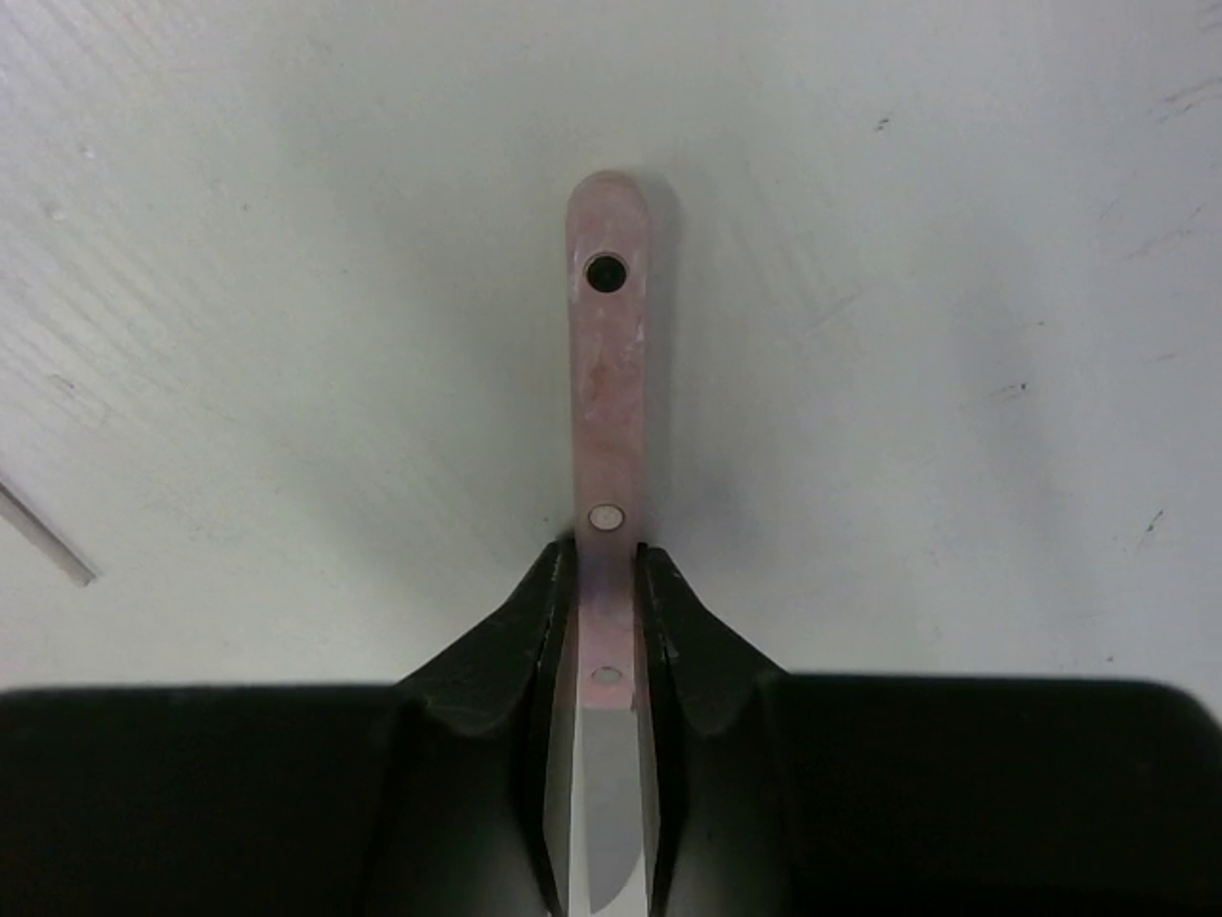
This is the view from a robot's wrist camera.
The estimated width of the pink-handled knife at (608, 218) is 1.1 centimeters.
In camera coordinates, the pink-handled knife at (608, 218) has a depth of 10.5 centimeters.
